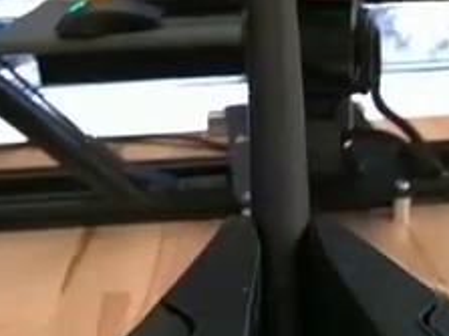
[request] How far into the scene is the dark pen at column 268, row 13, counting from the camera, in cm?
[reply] 11.7cm
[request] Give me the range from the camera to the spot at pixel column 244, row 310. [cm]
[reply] 7.4cm
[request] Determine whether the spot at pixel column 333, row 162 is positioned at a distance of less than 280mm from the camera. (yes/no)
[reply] no
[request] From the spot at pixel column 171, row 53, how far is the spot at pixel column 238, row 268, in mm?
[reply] 682mm
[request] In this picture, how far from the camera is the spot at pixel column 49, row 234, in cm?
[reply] 46.3cm
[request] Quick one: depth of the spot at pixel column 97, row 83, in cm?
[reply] 78.0cm
